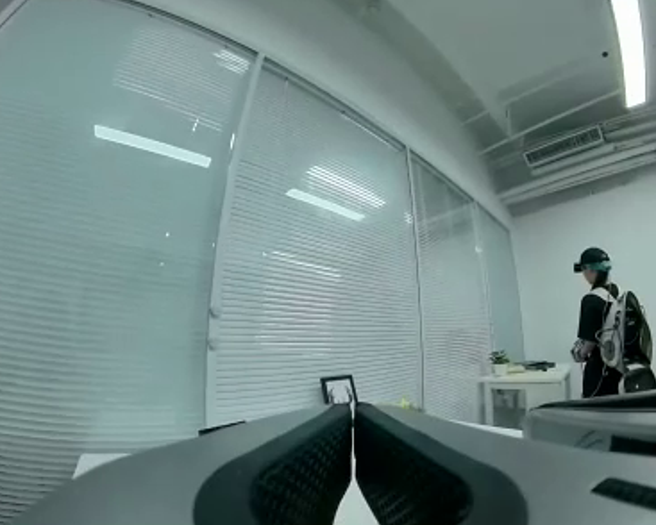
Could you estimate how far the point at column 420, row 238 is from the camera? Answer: around 1.606 meters
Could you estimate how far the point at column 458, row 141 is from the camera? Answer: around 2.447 meters
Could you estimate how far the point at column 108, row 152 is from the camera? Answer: around 0.697 meters
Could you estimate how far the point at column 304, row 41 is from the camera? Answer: around 1.340 meters
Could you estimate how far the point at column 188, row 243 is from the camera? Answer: around 0.813 meters
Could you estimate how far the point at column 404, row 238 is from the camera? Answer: around 1.502 meters
